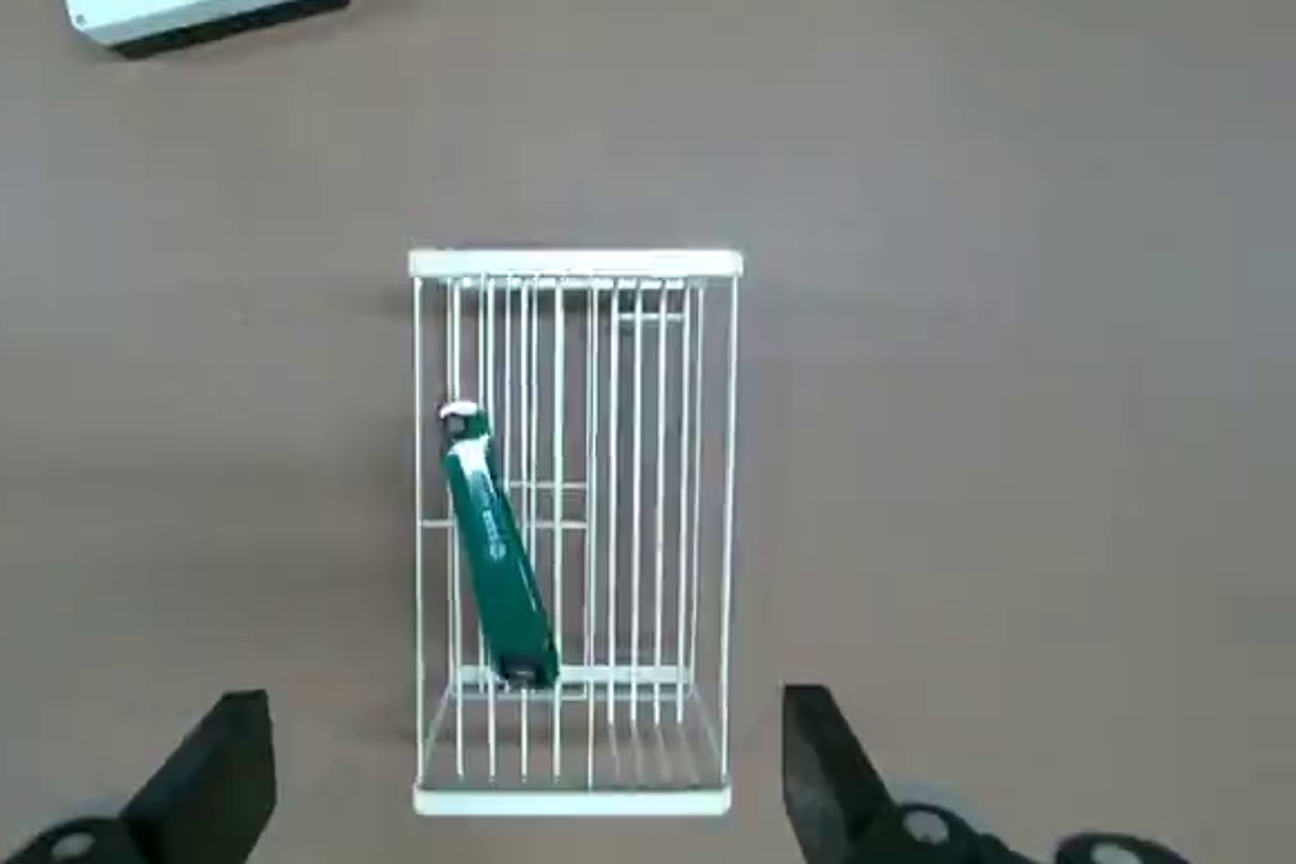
Width of the slim dark-green utility knife please. Answer in cm.
~3.0 cm
Along whichever side is longest, how long is the slim dark-green utility knife? Answer in cm.
~16.5 cm
How far from the camera would you say the slim dark-green utility knife is? Answer in cm.
~47.3 cm
